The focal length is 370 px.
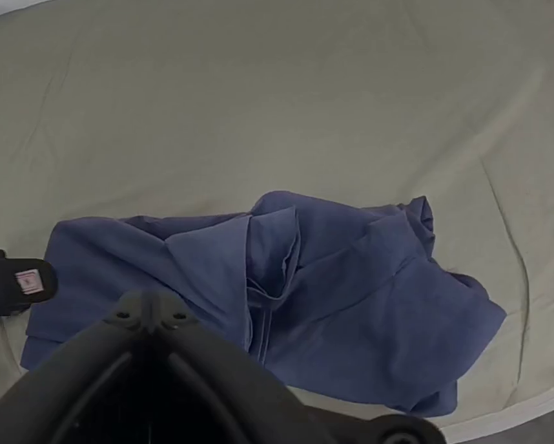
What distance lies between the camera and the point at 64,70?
570mm

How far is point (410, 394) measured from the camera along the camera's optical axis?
0.232 metres

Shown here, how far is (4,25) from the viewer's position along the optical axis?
83.0 cm

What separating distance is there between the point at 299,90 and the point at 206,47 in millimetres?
200

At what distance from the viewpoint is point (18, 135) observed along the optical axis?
477 millimetres

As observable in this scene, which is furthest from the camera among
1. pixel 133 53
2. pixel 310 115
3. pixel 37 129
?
pixel 133 53

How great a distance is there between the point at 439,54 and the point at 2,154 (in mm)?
681

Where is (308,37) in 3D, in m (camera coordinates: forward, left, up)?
(0.522, -0.061, 0.274)

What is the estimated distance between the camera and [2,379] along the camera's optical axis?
0.286m

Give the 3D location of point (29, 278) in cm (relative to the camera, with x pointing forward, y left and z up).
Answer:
(26.0, 20.0, -5.8)

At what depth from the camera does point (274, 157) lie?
0.403m

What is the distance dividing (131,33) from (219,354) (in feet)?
2.351

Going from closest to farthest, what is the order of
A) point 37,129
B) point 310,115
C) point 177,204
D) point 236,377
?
point 236,377 → point 177,204 → point 310,115 → point 37,129

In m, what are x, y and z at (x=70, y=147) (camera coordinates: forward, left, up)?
(0.445, 0.284, 0.098)

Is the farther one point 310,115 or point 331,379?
point 310,115

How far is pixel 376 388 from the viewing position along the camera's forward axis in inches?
9.58

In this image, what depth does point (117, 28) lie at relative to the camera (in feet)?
2.107

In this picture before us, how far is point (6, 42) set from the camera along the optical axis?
72.3 centimetres

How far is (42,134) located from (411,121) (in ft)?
1.710

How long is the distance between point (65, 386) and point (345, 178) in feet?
1.131

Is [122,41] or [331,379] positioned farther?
[122,41]

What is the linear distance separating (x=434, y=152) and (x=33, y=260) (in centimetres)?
40.8

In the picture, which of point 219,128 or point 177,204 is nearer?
point 177,204
